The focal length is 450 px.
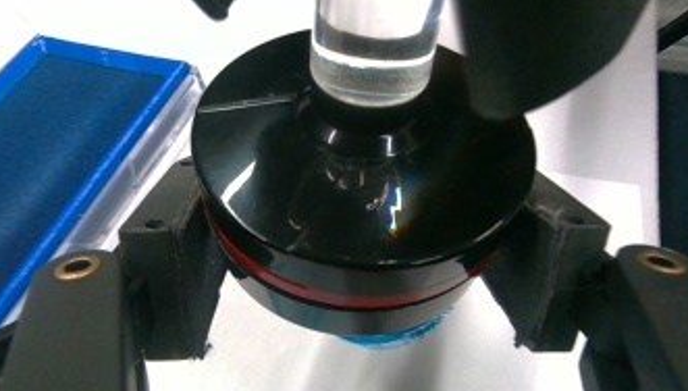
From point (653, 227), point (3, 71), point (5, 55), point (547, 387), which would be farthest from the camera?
point (5, 55)

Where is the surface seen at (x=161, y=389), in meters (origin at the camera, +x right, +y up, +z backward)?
(-0.053, -0.057, -0.126)

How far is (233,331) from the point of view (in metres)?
0.14

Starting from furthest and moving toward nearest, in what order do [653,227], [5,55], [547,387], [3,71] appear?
[5,55]
[3,71]
[653,227]
[547,387]

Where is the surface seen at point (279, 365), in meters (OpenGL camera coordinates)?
(-0.019, -0.049, -0.128)

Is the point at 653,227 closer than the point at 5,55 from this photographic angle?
Yes

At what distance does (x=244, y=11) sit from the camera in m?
0.23

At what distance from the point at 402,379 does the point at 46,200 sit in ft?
0.43

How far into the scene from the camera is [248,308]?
0.14 metres

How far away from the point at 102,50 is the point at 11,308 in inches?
4.43

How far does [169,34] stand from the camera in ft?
0.72

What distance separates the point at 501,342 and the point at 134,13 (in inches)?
9.10

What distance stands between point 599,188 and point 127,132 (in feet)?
0.55

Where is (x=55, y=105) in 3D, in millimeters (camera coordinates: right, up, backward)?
(-117, 37, -178)

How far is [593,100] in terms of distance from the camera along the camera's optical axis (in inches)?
6.88

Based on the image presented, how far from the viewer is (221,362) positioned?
130mm

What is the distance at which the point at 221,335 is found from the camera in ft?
0.44

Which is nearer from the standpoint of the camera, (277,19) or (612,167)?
(612,167)

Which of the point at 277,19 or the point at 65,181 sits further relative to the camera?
the point at 277,19

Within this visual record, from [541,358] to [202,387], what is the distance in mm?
96

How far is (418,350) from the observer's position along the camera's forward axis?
128 mm

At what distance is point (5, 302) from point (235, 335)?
7.1 centimetres

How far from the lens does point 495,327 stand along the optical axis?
13.0 centimetres
